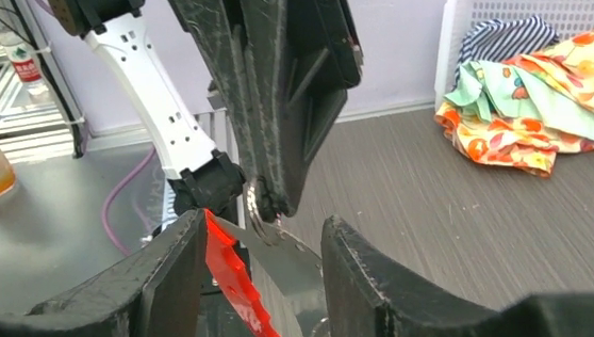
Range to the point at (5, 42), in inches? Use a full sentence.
Looking through the camera, the point at (5, 42) is about 35.7 inches away.
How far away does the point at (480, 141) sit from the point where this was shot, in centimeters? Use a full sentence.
The camera sees the point at (480, 141) at a depth of 71.2 centimeters.
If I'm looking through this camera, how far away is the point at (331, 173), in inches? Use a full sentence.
Relative to the camera, the point at (331, 173) sits at a depth of 29.5 inches.
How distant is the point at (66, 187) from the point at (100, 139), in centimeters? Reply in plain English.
Straight-line distance, the point at (100, 139) to the point at (66, 187): 12.5 centimeters.
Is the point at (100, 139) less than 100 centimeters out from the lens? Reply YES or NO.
YES
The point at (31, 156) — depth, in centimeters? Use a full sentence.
The depth of the point at (31, 156) is 84.8 centimeters.
